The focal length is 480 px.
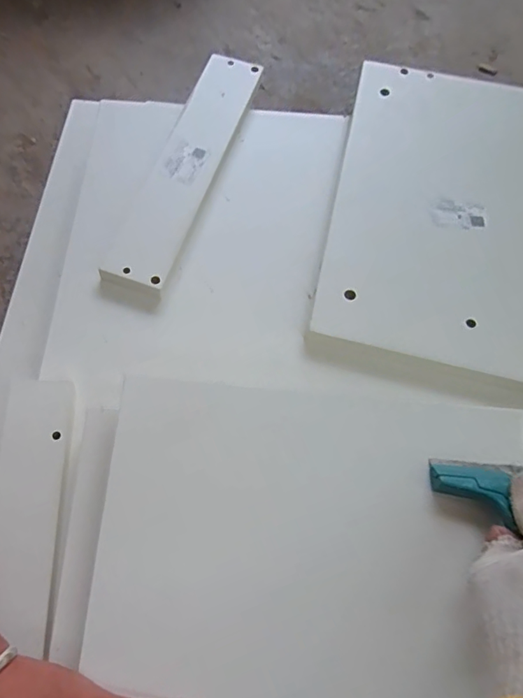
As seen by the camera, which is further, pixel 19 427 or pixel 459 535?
pixel 19 427

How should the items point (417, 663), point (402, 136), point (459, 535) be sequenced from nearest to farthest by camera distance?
point (417, 663) < point (459, 535) < point (402, 136)

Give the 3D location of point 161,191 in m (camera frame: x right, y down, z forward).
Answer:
(-0.116, -0.175, 0.533)

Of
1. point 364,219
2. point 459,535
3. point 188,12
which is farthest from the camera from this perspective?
point 188,12

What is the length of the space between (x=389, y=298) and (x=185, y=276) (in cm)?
20.8

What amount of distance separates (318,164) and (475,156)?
0.571 ft

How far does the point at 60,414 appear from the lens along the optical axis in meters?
0.404

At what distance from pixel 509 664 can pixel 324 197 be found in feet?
1.489

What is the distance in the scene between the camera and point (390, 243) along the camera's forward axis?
547mm

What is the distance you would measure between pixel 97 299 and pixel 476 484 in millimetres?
373

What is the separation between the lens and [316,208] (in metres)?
0.556

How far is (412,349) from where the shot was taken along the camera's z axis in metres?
0.494

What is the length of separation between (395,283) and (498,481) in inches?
8.72

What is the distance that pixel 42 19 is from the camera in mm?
934

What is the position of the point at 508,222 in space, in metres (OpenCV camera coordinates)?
(0.253, -0.132, 0.571)

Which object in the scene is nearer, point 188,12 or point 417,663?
point 417,663

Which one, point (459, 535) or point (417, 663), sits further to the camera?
point (459, 535)

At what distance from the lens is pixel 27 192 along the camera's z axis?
30.08 inches

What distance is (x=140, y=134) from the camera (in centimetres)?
57.0

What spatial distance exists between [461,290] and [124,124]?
0.431 metres

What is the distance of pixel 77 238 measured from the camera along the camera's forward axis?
0.520 m

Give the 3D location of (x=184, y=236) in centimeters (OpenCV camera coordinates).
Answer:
(-8.7, -12.1, 51.6)

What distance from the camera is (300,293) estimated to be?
507 mm
